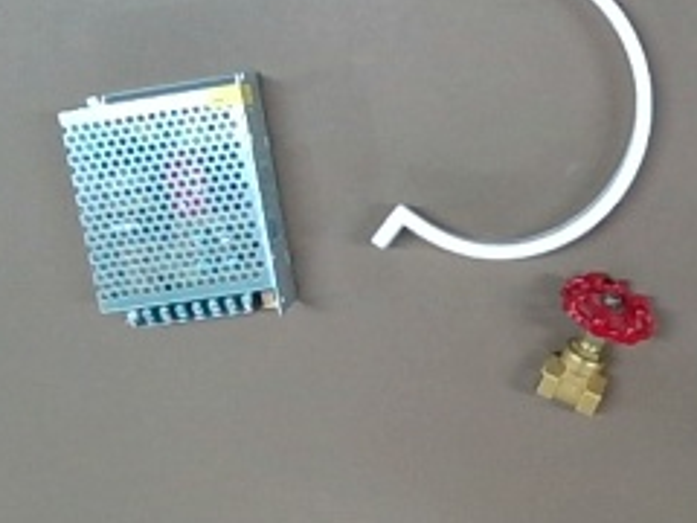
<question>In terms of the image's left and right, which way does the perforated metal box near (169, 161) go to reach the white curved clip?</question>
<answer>right</answer>
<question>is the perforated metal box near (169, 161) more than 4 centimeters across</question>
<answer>yes</answer>
